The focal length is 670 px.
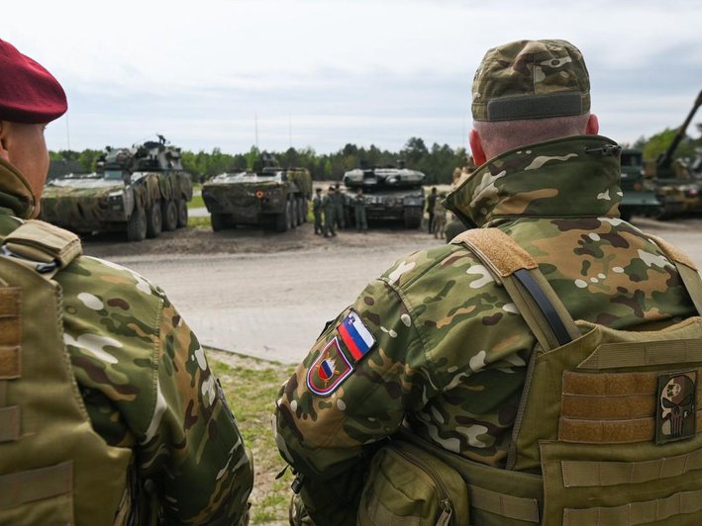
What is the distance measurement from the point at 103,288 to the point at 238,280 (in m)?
8.89

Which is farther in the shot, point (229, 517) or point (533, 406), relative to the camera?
point (229, 517)

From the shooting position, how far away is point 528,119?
1.88 m

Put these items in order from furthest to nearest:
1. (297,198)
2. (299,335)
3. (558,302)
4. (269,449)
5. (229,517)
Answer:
(297,198) → (299,335) → (269,449) → (229,517) → (558,302)

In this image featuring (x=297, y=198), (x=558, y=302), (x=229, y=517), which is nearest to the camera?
(x=558, y=302)

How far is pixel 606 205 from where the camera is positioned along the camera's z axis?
6.21 ft

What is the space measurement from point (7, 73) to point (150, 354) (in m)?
0.71

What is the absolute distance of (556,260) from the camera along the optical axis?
1739 mm

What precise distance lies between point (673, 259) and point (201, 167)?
55.1 m

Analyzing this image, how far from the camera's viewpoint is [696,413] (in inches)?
68.5

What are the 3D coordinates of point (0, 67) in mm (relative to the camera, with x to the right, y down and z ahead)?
(-782, -437, 1522)

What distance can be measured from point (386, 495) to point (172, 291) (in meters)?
8.12

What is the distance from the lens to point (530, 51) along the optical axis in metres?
1.86

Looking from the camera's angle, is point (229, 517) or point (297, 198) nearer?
point (229, 517)

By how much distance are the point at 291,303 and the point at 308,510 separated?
6.51 m

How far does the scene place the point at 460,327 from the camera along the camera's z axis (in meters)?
1.68

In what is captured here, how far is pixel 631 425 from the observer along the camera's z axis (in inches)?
65.3

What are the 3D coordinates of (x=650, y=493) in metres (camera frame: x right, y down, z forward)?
(0.76, 0.59, 1.70)

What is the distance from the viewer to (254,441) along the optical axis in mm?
4279

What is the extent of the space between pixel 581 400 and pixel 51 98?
148 cm

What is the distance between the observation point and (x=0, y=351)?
1275 millimetres

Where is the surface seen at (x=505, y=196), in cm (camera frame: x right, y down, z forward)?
(44, -19, 191)

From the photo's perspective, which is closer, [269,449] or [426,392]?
[426,392]
